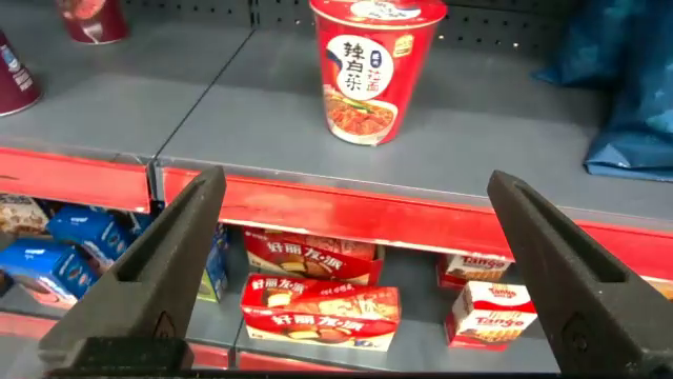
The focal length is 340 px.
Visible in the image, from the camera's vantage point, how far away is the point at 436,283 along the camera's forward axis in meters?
0.672

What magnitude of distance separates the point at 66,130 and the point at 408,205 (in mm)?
301

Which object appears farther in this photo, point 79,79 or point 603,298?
point 79,79

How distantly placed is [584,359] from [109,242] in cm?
68.8

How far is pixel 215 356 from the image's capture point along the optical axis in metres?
0.592

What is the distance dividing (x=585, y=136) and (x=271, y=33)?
1.315 ft

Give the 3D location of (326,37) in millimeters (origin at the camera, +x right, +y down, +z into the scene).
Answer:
(-4, -110, 249)

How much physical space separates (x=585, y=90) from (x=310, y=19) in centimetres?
36.1

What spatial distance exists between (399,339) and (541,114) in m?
0.430

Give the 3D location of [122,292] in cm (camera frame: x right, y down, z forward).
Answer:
(-4.4, 2.2, 7.2)

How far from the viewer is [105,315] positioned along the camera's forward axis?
6.7 cm

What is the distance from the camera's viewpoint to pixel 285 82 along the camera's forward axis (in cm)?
38.4

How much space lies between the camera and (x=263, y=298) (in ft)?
1.740

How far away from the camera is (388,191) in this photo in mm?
275

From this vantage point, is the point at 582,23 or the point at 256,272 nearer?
the point at 582,23

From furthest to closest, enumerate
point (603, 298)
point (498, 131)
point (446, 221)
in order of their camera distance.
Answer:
point (498, 131) → point (446, 221) → point (603, 298)

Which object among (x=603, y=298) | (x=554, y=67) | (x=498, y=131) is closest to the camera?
(x=603, y=298)

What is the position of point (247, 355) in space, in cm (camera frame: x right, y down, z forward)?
(-14.2, 27.9, 58.1)

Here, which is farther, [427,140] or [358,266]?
[358,266]

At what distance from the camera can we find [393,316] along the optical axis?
1.701 ft

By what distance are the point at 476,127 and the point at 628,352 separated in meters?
0.301

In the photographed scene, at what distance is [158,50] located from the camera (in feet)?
1.392

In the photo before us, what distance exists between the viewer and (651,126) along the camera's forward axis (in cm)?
27.9
